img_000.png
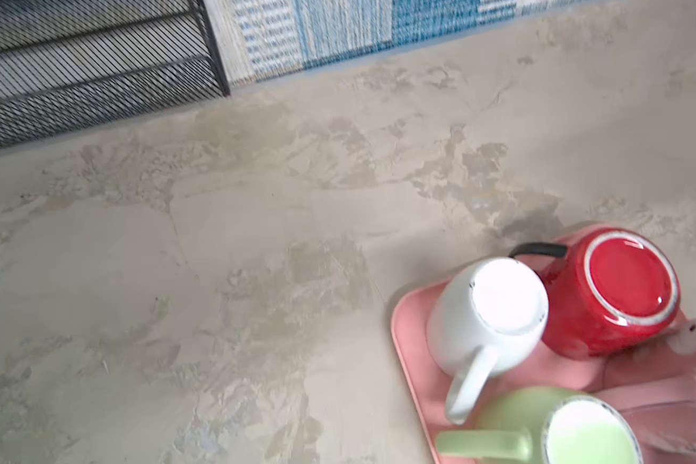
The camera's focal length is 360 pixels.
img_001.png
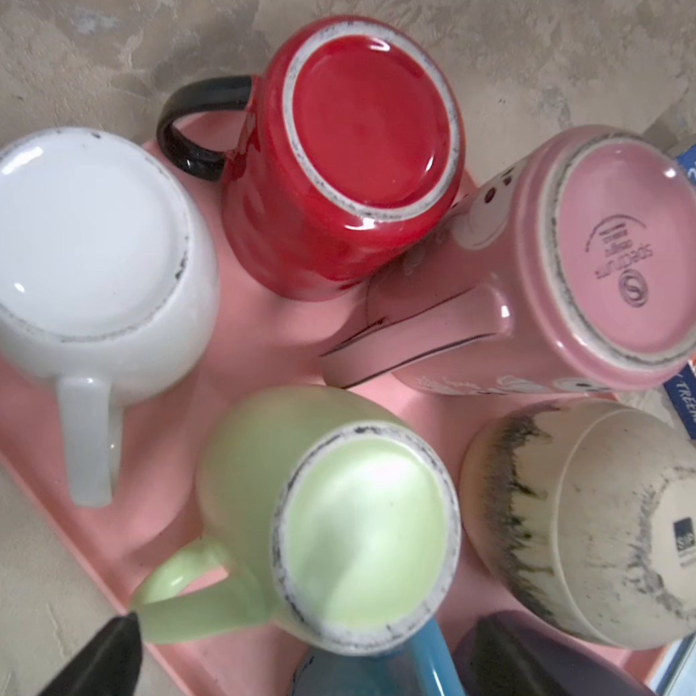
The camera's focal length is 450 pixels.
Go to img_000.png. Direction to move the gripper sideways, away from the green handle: left.
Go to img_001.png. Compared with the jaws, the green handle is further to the left in the image.
